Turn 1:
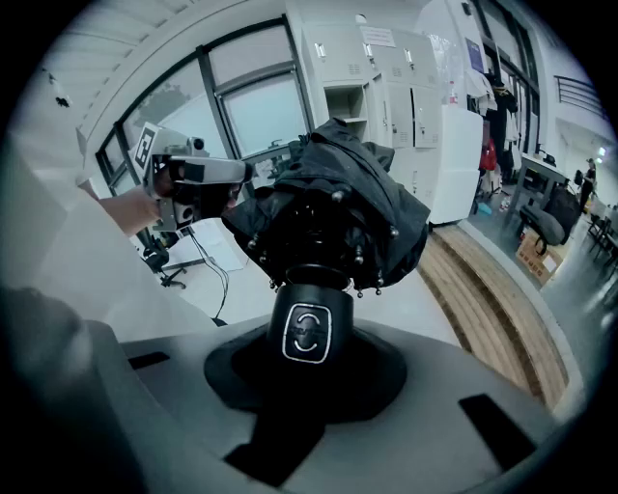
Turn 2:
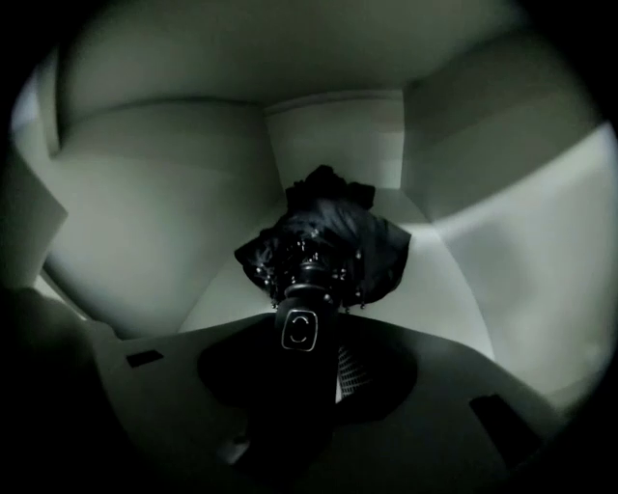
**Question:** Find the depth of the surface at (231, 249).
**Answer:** 0.19 meters.

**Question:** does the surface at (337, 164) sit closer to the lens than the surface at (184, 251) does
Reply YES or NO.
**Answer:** NO.

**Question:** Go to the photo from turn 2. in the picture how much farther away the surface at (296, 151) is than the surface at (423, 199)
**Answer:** 0.09 meters.

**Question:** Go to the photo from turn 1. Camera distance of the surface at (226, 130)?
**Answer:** 1.23 meters.

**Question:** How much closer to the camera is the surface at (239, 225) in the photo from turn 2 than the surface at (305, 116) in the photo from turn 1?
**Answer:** 1.00 meters.

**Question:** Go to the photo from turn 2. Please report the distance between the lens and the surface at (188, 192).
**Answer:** 0.12 meters.

